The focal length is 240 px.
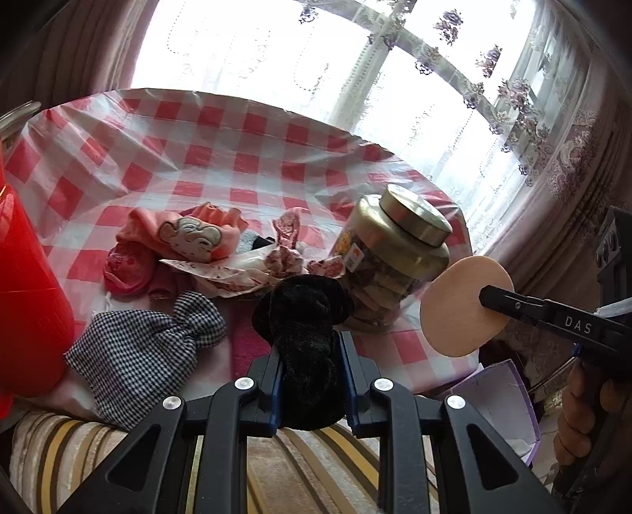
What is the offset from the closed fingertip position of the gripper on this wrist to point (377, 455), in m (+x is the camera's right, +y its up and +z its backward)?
(0.052, -0.109, -0.017)

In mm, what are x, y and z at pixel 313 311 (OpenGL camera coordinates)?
(1, -18, -118)

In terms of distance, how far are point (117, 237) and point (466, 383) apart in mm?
539

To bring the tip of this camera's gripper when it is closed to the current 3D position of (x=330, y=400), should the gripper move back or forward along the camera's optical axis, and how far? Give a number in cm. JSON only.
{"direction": "back", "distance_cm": 3.9}

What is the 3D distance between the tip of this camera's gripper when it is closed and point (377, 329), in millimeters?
217

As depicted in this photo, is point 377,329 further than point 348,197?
No

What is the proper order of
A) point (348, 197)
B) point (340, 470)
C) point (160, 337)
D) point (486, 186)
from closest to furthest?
point (340, 470) < point (160, 337) < point (348, 197) < point (486, 186)

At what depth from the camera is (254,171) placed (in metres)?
0.505

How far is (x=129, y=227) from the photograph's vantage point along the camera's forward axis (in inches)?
8.71

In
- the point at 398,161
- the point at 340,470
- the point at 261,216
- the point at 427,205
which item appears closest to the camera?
the point at 340,470

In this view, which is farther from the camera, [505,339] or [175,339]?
[505,339]

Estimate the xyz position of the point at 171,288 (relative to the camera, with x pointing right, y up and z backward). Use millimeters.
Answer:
(-147, -16, -227)

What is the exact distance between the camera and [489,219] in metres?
1.030

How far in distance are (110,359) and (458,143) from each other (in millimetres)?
1075

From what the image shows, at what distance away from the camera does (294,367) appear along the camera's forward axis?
0.291ft

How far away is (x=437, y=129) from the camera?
0.682 m

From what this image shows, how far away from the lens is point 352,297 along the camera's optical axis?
0.968 feet

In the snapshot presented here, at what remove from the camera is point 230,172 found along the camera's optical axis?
47.8 centimetres

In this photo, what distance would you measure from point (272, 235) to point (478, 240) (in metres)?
1.230

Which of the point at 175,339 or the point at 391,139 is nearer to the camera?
the point at 175,339

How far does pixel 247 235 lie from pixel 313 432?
0.260m

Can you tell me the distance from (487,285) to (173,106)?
663 millimetres

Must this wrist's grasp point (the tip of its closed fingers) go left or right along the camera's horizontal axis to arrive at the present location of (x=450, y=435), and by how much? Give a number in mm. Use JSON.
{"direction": "right", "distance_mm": 40}

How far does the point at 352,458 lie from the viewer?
0.144 m

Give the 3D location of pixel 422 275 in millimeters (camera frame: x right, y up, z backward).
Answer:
(121, -2, -248)

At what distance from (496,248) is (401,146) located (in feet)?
2.428

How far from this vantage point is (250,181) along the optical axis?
0.490 metres
